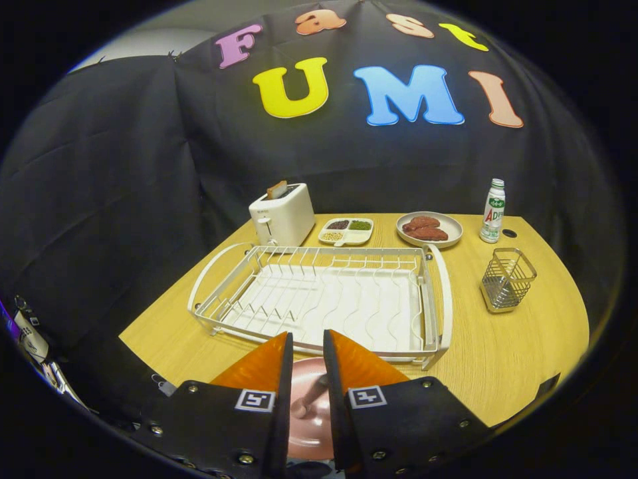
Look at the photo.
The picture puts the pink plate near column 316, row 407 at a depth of 19.2 cm.
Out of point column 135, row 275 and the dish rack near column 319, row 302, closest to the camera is the dish rack near column 319, row 302.
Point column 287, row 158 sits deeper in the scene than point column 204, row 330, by 43.4 cm.
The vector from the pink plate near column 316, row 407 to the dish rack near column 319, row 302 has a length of 22.7 cm.
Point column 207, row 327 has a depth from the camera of 35.1 cm.
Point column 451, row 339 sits 25.5 cm from the camera.
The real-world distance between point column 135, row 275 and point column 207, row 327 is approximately 65.3 cm.
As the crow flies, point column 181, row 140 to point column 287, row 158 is 58.6 cm.
